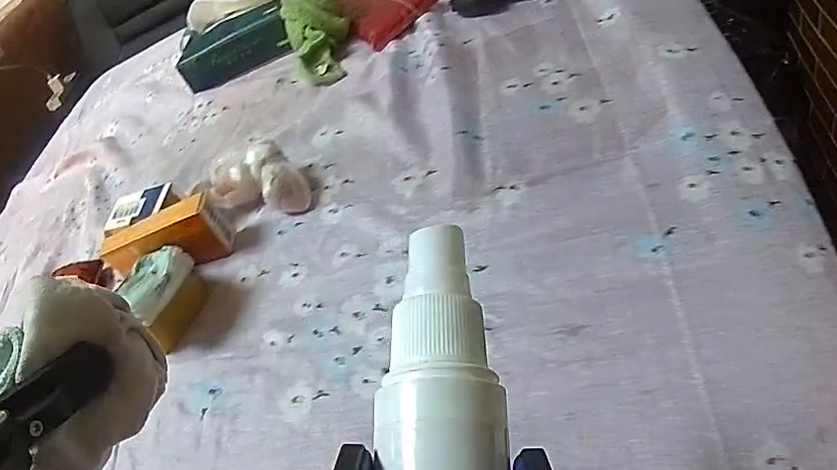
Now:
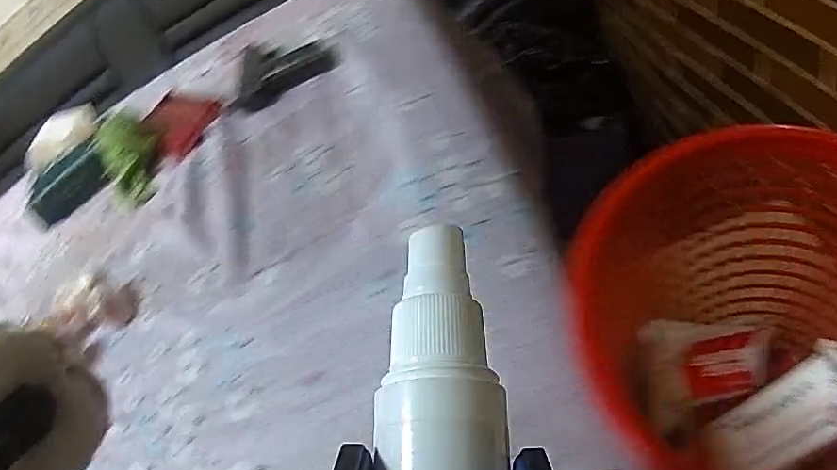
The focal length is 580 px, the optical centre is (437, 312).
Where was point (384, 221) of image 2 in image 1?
[661, 170]
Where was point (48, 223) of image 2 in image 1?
[196, 87]
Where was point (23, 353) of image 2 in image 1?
moved
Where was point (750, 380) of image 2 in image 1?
out of view
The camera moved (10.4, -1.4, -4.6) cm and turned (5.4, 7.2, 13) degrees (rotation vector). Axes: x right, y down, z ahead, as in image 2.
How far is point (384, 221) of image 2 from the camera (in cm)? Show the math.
Match in image 1: (661, 170)
Lens distortion: too large to triangulate
Depth ≈ 37.6 cm
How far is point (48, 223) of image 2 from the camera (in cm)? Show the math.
Match in image 1: (196, 87)
Lens distortion: too large to triangulate
Depth ≈ 60.4 cm
